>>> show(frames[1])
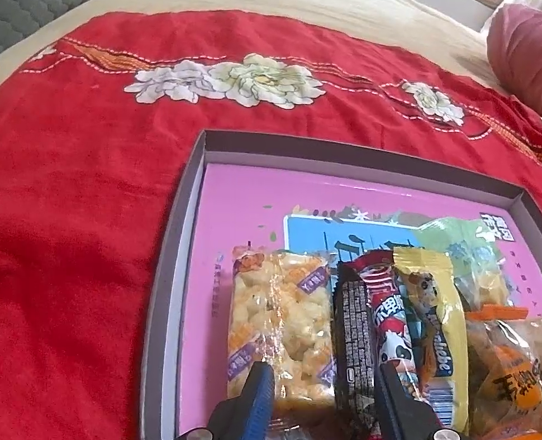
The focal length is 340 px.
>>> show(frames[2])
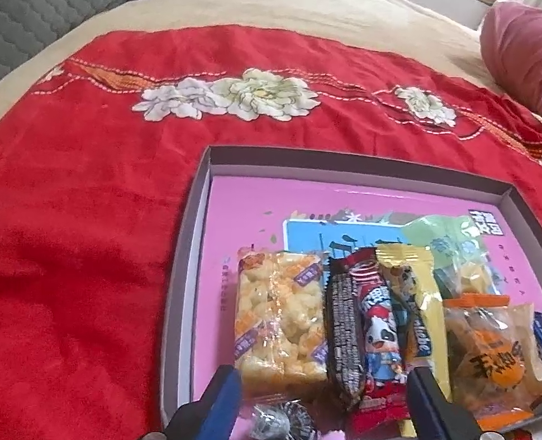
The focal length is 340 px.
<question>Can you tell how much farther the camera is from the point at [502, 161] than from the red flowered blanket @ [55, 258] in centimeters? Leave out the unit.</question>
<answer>17.2</answer>
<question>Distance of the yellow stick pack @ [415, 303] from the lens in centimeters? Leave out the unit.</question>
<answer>16.8</answer>
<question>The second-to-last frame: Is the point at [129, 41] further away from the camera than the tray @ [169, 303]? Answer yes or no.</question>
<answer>Yes.</answer>
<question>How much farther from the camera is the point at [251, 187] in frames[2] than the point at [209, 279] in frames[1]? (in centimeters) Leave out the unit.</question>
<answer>9.1</answer>
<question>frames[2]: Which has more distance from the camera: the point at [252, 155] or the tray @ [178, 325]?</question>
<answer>point at [252, 155]</answer>
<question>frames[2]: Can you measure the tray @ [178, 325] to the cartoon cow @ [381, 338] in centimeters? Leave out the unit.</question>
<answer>10.5</answer>
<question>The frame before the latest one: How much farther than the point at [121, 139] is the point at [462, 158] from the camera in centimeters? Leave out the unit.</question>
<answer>7.6</answer>
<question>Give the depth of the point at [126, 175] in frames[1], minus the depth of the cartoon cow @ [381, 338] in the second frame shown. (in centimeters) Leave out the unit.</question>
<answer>6.5</answer>
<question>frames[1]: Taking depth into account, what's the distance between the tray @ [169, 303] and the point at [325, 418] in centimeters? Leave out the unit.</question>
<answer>8.9</answer>
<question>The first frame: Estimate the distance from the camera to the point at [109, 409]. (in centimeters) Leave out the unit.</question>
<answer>12.8</answer>
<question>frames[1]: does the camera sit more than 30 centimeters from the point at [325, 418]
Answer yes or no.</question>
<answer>No.</answer>
